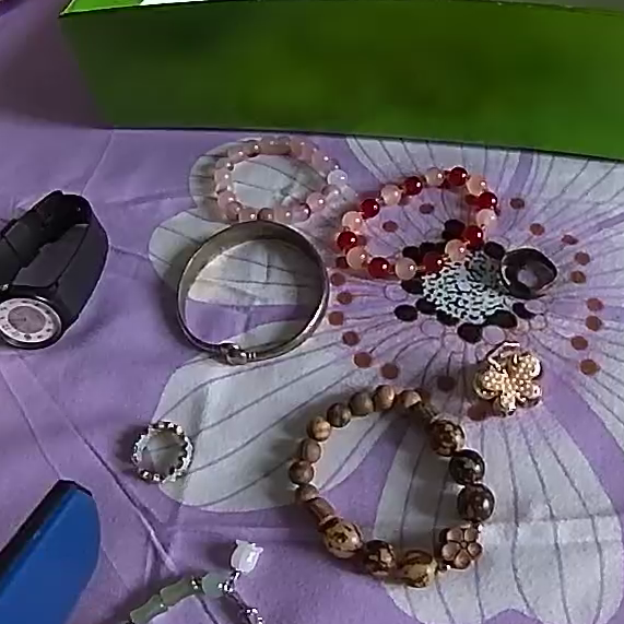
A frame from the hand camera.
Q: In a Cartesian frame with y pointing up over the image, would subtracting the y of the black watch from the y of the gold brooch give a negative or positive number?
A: negative
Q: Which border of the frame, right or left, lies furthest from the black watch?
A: right
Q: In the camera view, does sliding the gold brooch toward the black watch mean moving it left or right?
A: left
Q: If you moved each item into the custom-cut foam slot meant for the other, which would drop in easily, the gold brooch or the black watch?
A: the gold brooch
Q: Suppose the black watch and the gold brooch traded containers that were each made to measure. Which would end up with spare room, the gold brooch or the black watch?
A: the gold brooch
